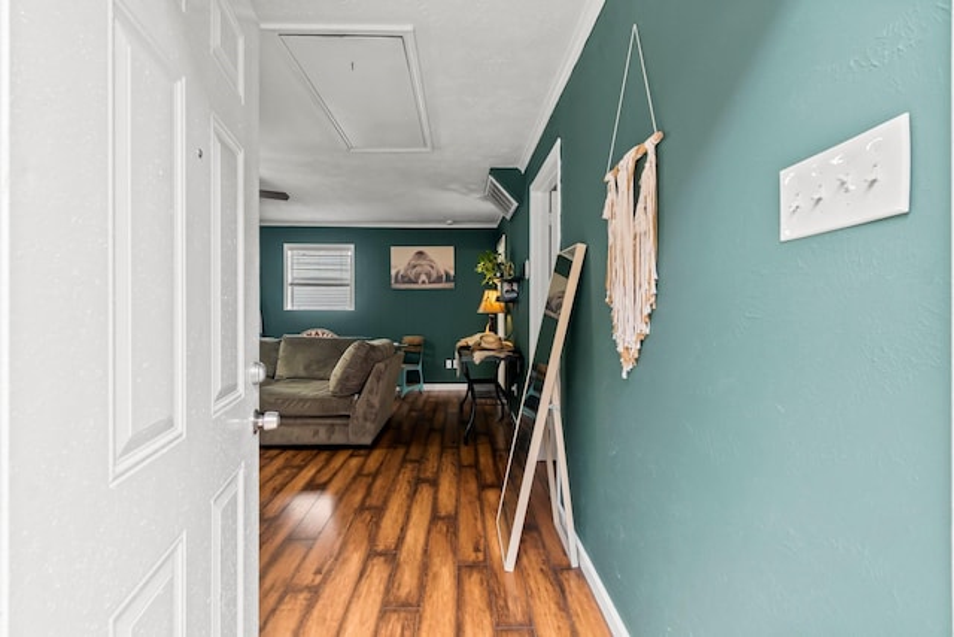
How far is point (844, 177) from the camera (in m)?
0.693
